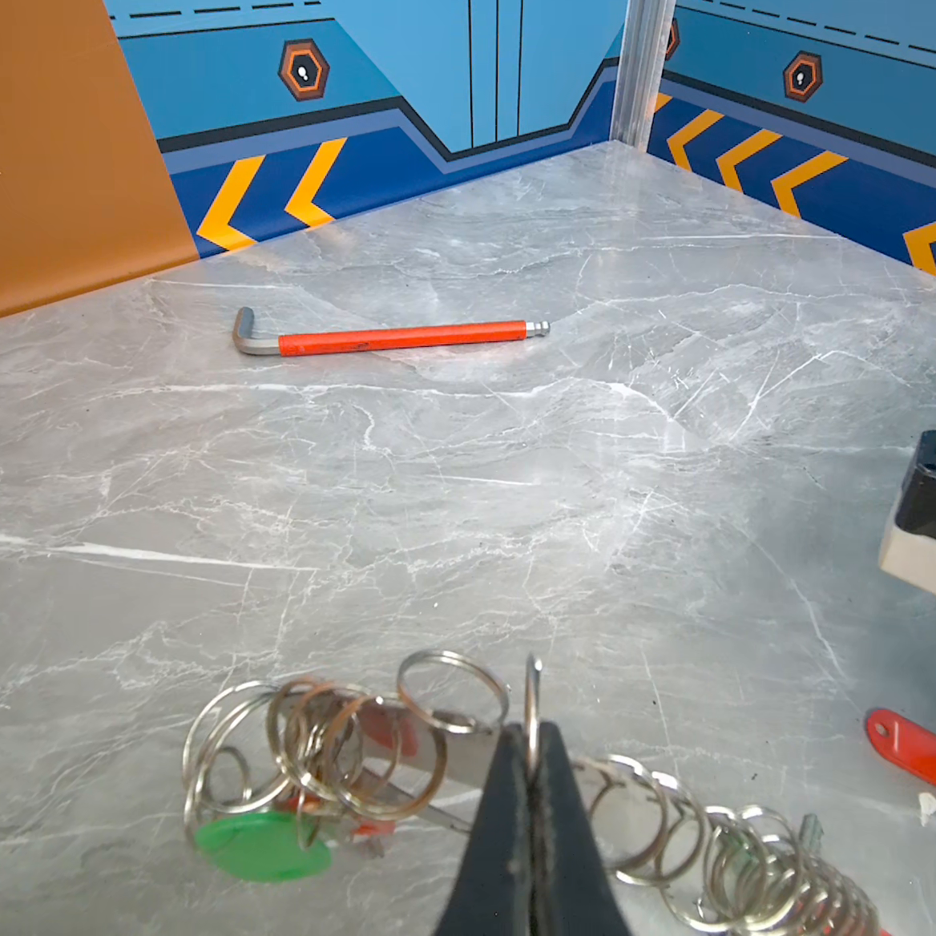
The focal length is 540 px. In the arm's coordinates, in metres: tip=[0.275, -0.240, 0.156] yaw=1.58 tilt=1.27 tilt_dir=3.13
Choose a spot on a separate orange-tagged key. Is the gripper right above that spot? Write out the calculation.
Separate orange-tagged key: pixel (905, 744)
Where the gripper would land: (497, 904)
Offset right in the picture ≈ 0.177 m
Offset up in the picture ≈ 0.050 m
Picture right, in the arm's axes = (cos(yaw), sin(yaw)) = (cos(1.58), sin(1.58)) = (-0.009, 1.000)
Picture up, in the arm's axes = (-sin(yaw), cos(yaw)) = (-1.000, -0.009)
Move = offset right × picture right + offset up × picture up = 0.177 × (-0.009, 1.000) + 0.050 × (-1.000, -0.009) = (-0.052, 0.177) m
Goal = tip + move = (0.275, -0.240) + (-0.052, 0.177) = (0.223, -0.063) m
Length of the move = √((-0.052)² + 0.177²) = 0.184 m
Lined up (within 0.02 m)? 0.184 ≥ 0.02, so no
